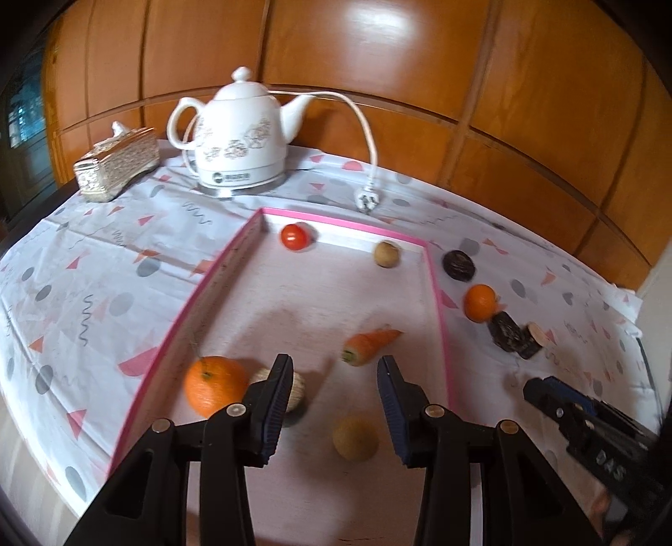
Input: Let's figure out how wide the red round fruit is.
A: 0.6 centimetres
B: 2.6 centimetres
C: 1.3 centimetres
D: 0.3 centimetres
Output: B
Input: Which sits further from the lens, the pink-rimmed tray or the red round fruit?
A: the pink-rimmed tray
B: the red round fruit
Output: B
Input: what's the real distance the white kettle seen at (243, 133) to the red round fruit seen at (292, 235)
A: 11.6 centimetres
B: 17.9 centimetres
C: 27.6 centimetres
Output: B
